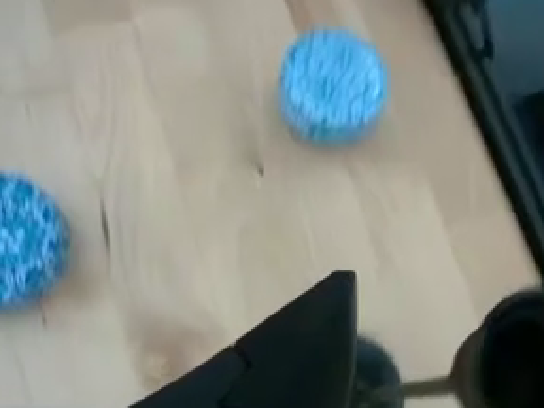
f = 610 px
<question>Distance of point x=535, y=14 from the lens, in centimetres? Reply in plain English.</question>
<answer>About 71.2cm.</answer>
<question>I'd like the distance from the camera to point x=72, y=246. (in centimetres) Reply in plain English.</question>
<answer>35.1cm, roughly.</answer>
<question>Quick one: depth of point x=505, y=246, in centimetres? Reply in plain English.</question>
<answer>Close to 37.1cm.</answer>
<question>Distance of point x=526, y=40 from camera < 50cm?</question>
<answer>No.</answer>
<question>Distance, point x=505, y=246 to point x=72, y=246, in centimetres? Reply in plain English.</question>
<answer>Best guess: 25.2cm.</answer>
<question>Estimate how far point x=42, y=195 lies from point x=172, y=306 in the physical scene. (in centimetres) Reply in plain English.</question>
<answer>Looks like 8.6cm.</answer>
